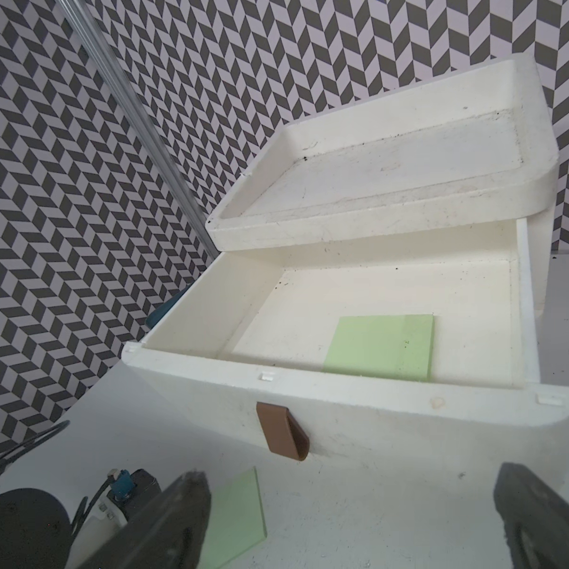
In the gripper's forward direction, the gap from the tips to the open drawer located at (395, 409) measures 0.036 m.
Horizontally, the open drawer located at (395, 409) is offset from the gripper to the right.
